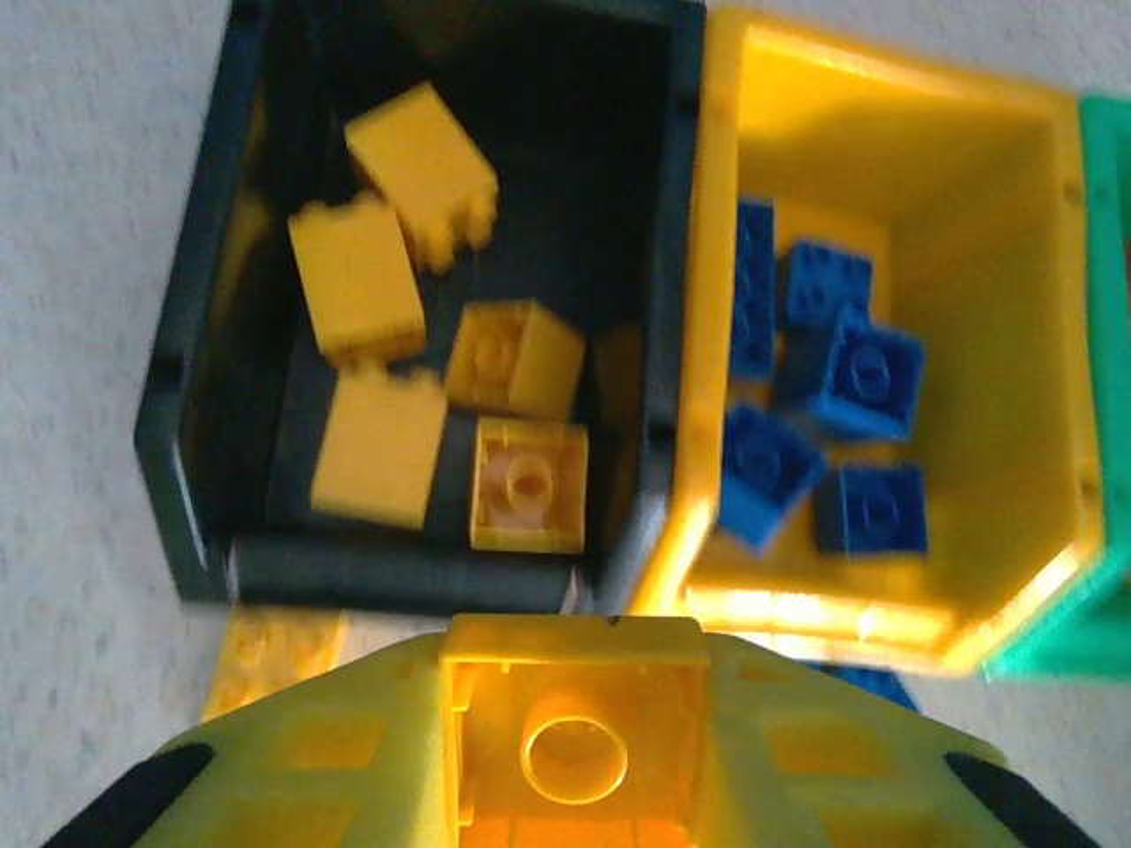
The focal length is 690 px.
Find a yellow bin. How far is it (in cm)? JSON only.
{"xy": [941, 168], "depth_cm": 23.4}
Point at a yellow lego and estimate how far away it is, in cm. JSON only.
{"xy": [516, 354], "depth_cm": 21.7}
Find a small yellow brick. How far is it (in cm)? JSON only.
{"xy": [382, 437], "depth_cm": 19.8}
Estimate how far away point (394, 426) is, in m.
0.199
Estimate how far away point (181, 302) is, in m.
0.151
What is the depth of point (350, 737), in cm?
6.6
